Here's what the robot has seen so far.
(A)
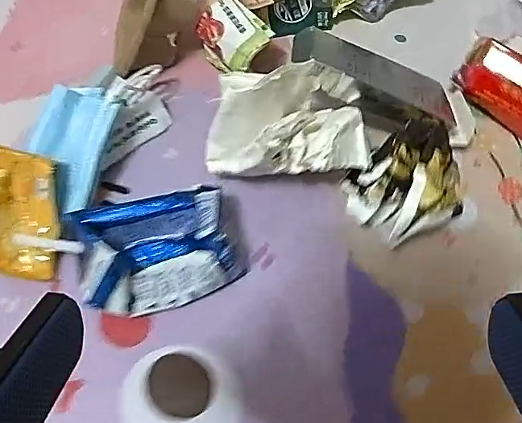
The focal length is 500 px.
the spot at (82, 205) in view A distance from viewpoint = 30.4 centimeters
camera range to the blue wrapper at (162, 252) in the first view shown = 29.0 centimeters
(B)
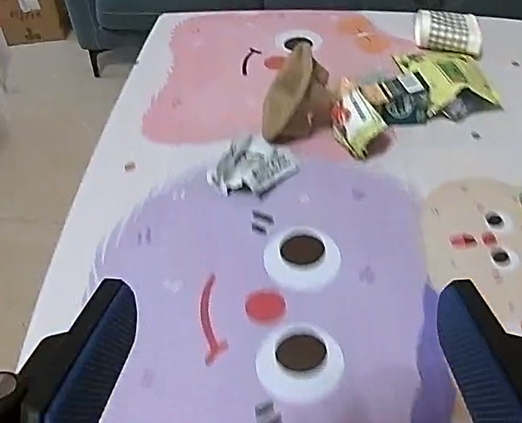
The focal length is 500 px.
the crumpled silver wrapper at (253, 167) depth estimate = 51.2 centimeters
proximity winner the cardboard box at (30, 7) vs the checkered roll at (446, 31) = the checkered roll
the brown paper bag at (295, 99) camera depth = 47.9 centimeters
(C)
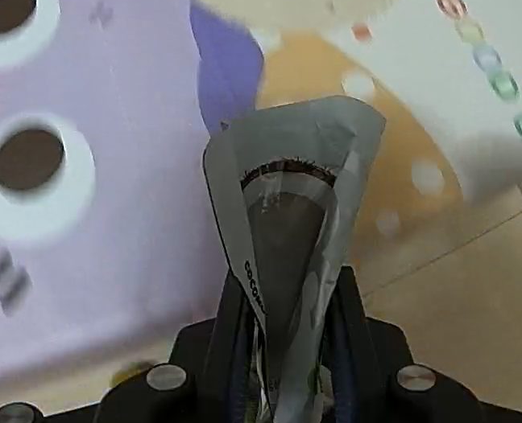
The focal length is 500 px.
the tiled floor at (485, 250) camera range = 93.5 centimeters
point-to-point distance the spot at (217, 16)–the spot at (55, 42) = 9.2 centimeters
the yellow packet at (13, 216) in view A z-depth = 28.7 centimeters
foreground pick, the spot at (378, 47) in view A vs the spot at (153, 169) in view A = the spot at (153, 169) in view A
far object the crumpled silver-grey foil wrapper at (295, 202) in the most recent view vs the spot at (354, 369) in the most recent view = the crumpled silver-grey foil wrapper at (295, 202) in the most recent view
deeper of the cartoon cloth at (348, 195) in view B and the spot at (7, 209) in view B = the spot at (7, 209) in view B
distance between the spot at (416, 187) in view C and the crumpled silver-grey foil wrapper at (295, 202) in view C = 14.4 centimeters
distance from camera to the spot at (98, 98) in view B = 170.8 centimeters
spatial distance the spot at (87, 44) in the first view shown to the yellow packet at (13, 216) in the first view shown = 20.0 centimeters
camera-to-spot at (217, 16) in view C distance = 25.8 centimeters
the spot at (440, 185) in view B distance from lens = 48.3 centimeters
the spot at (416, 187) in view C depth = 23.8 centimeters
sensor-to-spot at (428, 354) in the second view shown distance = 36.8 centimeters
